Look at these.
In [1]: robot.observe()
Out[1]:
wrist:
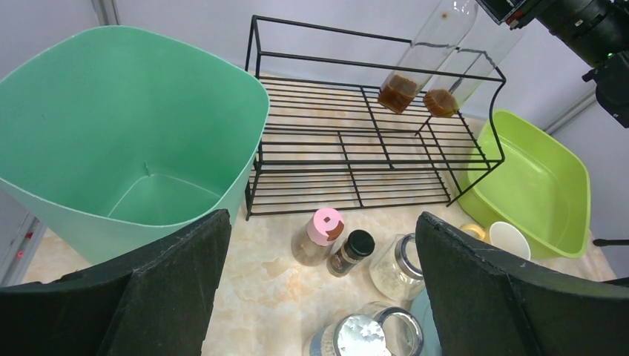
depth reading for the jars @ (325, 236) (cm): 44.7
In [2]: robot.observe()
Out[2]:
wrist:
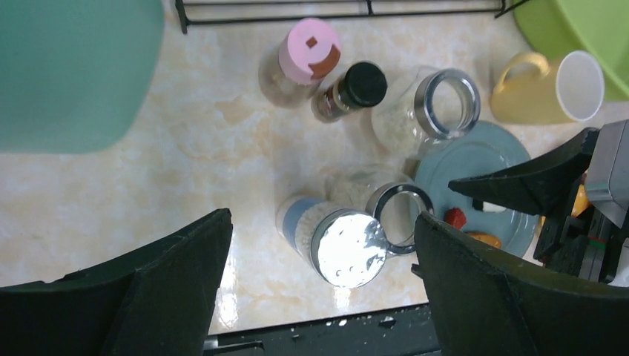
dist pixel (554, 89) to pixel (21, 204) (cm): 55.6
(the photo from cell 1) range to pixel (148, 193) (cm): 51.4
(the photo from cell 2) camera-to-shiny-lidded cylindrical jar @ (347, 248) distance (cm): 22.8
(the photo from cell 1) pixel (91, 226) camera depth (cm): 24.5
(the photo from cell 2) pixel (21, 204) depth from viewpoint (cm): 28.9
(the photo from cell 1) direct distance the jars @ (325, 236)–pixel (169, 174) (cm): 28.7
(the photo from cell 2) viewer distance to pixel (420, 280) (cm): 42.5
